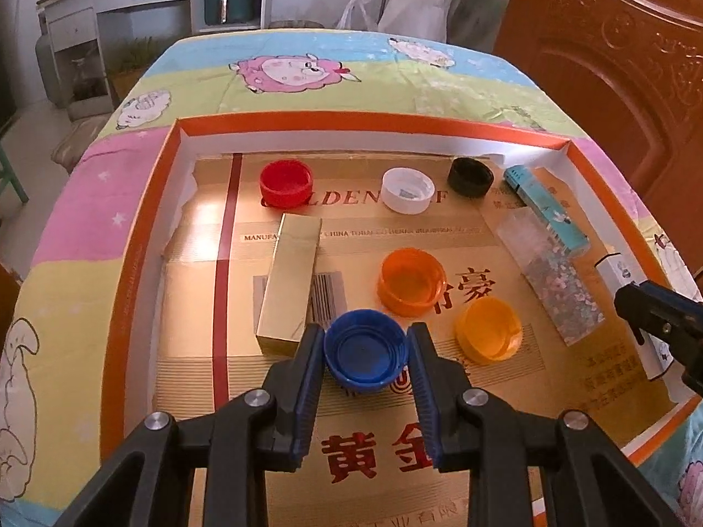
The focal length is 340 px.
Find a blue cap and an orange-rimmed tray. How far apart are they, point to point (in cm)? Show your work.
Blue cap: at (366, 351), depth ≈ 12.1 cm
Orange-rimmed tray: at (372, 120), depth ≈ 20.5 cm
Offset in the image plane ≈ 11.9 cm
Depth offset = 20.5 - 12.1 = 8.4 cm
Distance = sqrt(offset in the image plane^2 + depth offset^2) = sqrt(11.9^2 + 8.4^2) = 14.6 cm
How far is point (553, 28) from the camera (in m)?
0.609
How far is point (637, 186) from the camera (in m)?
0.484
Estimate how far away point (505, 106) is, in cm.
33.7
